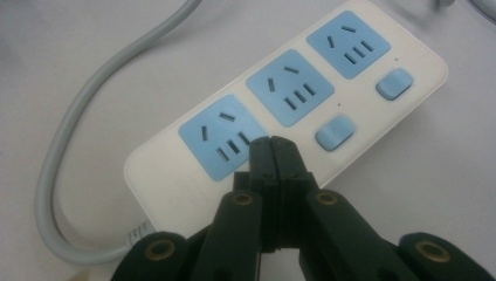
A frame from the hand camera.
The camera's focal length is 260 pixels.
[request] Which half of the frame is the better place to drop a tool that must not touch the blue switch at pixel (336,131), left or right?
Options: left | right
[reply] left
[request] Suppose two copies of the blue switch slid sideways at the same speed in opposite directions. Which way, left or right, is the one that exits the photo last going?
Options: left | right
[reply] left
